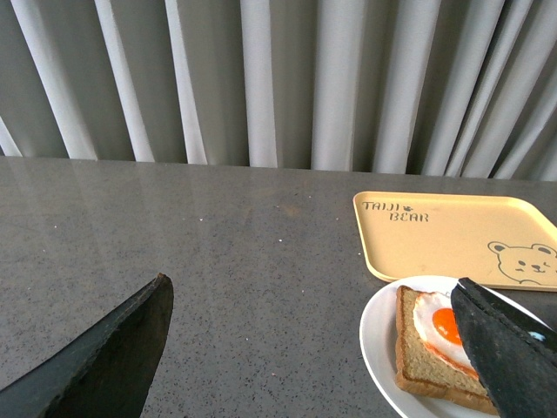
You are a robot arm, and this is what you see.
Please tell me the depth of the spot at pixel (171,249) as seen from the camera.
Around 50.0 centimeters
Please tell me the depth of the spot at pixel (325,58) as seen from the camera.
Around 59.3 centimeters
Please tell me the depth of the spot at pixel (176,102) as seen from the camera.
Around 69.6 centimeters
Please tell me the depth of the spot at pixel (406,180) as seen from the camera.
Around 68.0 centimeters
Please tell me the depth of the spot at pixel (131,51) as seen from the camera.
Around 61.4 centimeters
